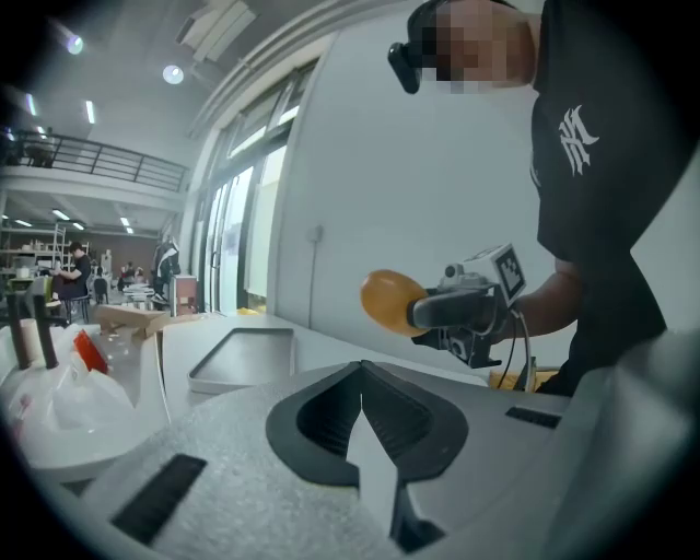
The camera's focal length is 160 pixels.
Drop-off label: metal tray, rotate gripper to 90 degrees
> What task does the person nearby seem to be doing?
Holding an object with a hand-held gripper
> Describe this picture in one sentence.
A person in a dark shirt holds an orange rounded object in a gripper beside a white table with a metal tray, with a large workspace and other people in the background.
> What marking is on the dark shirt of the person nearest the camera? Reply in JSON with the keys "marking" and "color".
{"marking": "stylized logo", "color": "white"}
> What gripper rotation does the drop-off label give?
The label gives a gripper rotation of 90 degrees.
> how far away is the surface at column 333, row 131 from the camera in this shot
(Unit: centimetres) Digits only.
80.3
